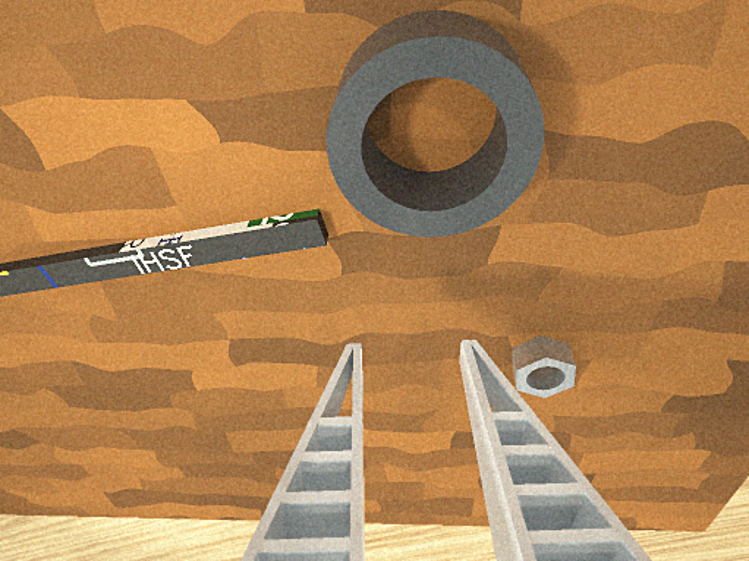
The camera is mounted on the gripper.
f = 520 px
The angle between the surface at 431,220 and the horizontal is 0°.
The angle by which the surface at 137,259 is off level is 0°.
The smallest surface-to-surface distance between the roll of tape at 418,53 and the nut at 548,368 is 6.5 cm.
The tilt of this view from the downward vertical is 41°.
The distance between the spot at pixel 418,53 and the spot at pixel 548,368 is 12.7 cm.
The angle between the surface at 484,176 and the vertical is 0°.
